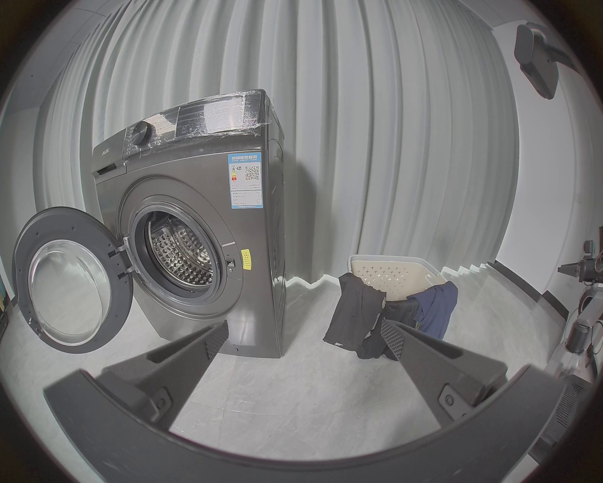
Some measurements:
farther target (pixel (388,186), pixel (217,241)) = Pixel (388,186)
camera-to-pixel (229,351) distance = 54.2 cm
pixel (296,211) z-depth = 90.7 cm
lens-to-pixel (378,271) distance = 68.8 cm
